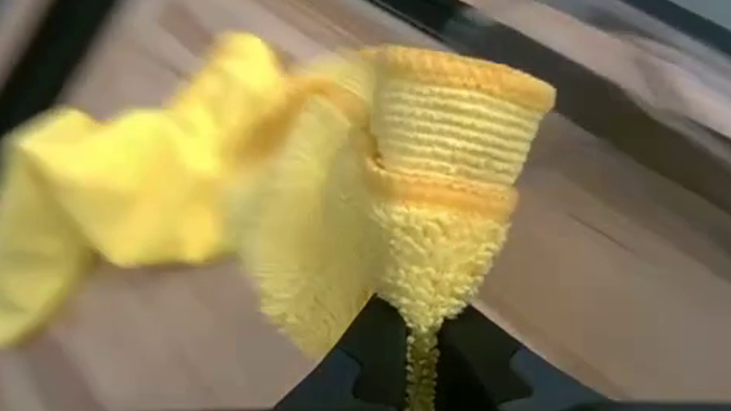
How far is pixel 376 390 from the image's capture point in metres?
0.062

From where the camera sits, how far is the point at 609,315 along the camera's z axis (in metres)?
0.221

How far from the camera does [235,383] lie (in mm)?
303

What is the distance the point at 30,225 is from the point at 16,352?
0.136 m

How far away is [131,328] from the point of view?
1.157ft

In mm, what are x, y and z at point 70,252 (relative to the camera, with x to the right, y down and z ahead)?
(-219, 35, 371)

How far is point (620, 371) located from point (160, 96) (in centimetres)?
35.3

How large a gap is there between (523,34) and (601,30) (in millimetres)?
37

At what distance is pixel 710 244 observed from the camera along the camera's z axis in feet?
0.686

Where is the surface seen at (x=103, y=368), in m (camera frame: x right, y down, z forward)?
(-0.189, 0.118, 0.357)

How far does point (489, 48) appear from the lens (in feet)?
0.872

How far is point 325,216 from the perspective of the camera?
0.119 m

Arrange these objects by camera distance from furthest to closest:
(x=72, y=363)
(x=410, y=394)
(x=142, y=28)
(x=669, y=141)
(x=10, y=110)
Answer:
(x=10, y=110) > (x=142, y=28) > (x=72, y=363) > (x=669, y=141) > (x=410, y=394)

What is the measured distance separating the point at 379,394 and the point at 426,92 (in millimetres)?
53

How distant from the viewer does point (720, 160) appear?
204 millimetres

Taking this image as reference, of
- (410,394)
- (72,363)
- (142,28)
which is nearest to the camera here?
(410,394)

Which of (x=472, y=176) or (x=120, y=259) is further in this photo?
(x=120, y=259)

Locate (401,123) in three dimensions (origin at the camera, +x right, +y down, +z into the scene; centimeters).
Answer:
(0.6, -1.5, 9.1)

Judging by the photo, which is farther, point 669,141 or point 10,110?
point 10,110

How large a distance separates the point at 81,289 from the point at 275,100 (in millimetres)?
221

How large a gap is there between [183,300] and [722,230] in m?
0.304

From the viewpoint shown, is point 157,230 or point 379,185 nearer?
point 379,185

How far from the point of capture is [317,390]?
0.202 feet
